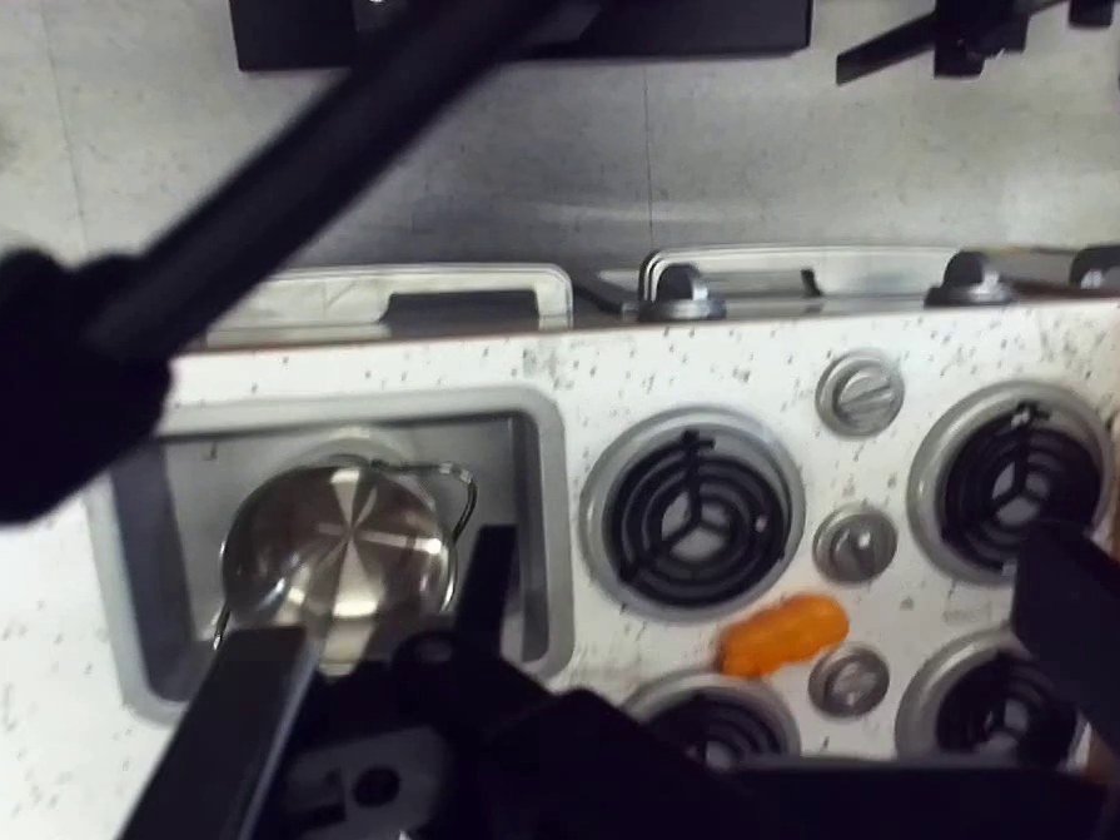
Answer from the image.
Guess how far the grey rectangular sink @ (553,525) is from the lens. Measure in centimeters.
~52.6 cm.

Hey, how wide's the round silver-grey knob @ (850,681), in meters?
~0.052 m.

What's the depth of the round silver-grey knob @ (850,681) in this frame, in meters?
~0.581 m.

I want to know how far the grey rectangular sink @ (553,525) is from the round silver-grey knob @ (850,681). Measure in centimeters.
~21.8 cm.

